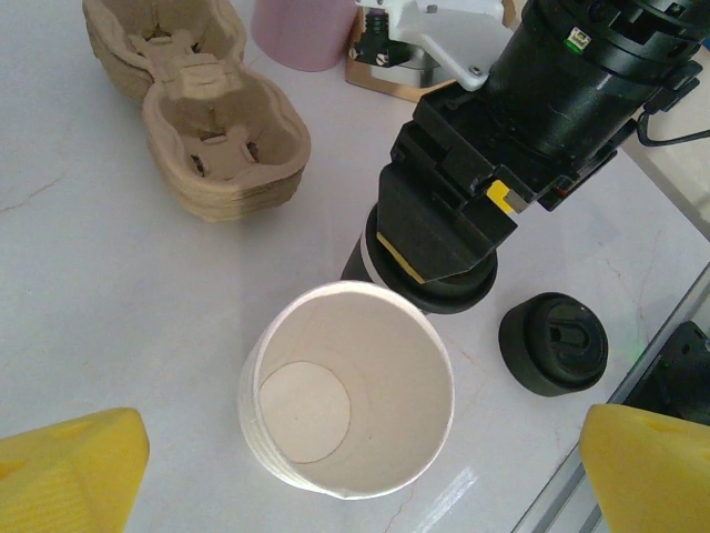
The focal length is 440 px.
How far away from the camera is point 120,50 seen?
1.007ft

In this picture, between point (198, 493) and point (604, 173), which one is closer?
point (198, 493)

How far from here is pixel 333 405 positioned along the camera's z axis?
1.074 ft

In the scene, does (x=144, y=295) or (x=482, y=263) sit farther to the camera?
(x=144, y=295)

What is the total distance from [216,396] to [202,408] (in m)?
0.012

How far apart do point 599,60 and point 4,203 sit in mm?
377

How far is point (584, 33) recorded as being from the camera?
14.1cm

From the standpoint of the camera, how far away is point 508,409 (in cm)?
37.6

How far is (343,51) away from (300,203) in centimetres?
21.4

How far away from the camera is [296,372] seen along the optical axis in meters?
0.329

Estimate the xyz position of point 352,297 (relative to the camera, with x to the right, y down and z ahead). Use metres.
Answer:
(-0.002, 0.014, 0.204)

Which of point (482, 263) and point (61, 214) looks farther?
point (61, 214)

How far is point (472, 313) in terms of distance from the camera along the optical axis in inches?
15.99

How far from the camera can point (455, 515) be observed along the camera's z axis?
323 mm

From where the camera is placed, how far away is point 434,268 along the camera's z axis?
0.678 feet

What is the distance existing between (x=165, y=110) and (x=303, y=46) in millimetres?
196

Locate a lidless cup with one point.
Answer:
(346, 402)

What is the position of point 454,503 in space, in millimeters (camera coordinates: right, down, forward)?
(74, 179, 326)
